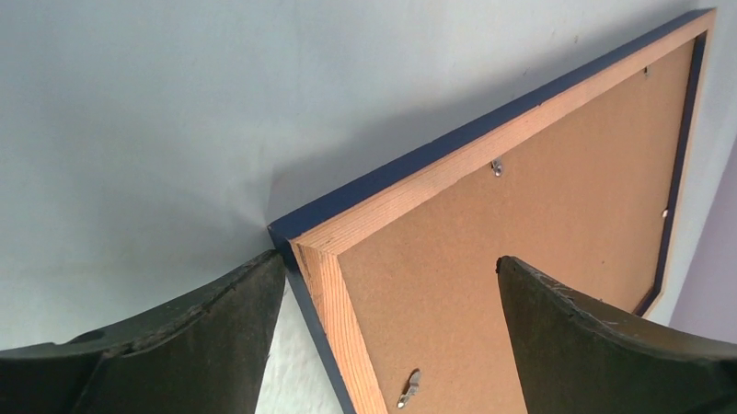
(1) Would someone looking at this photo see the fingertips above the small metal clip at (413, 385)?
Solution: yes
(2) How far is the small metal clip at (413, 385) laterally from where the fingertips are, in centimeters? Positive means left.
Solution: -1.3
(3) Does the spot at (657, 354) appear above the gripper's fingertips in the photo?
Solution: no
